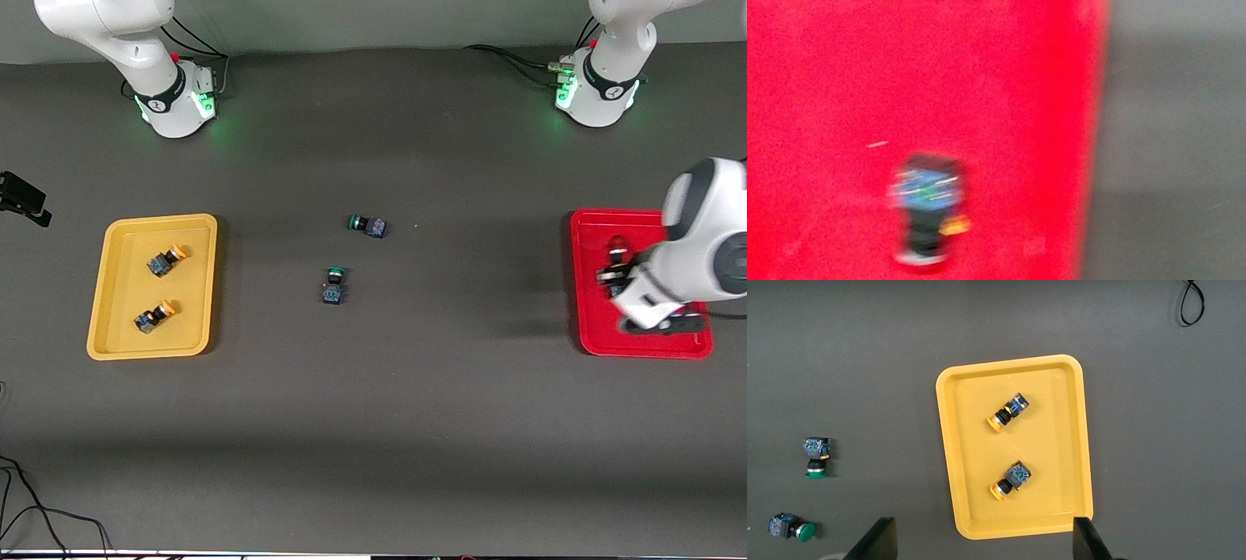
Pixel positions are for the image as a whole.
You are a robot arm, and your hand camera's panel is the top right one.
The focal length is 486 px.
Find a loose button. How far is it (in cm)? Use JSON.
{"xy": [930, 201], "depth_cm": 29.7}
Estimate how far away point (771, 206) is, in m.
0.333
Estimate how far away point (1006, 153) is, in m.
0.305
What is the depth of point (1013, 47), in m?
0.275
